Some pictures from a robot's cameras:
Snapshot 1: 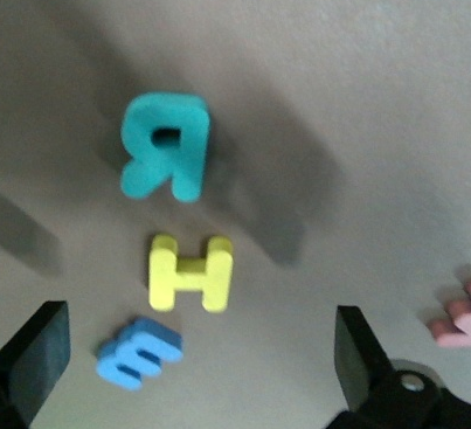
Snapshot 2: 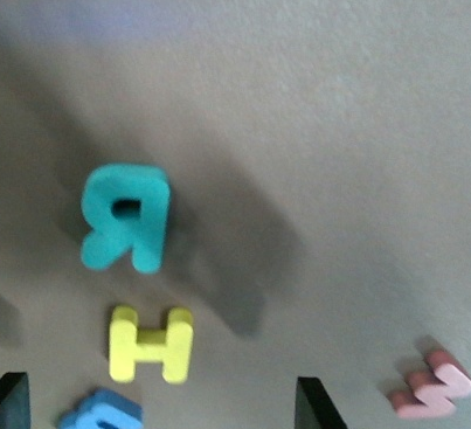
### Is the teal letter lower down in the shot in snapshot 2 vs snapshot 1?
Yes

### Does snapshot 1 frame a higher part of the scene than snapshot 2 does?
No

